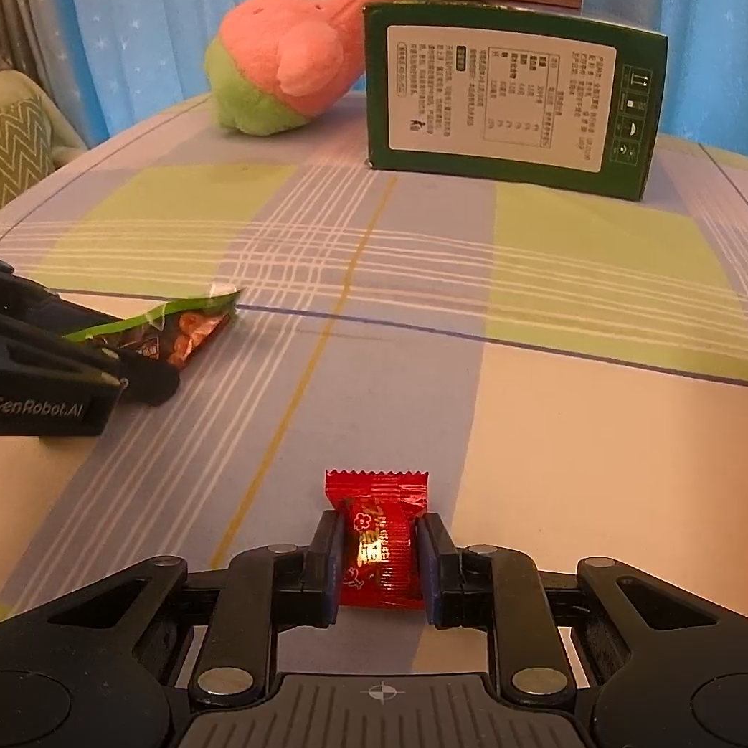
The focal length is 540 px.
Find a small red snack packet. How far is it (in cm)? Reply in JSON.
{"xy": [376, 505], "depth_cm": 14.5}
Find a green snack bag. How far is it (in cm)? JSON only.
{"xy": [166, 333], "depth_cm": 21.8}
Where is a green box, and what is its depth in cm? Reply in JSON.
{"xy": [548, 97], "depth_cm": 30.8}
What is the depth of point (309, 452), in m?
0.201
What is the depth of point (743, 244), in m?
0.307
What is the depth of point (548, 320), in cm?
24.8
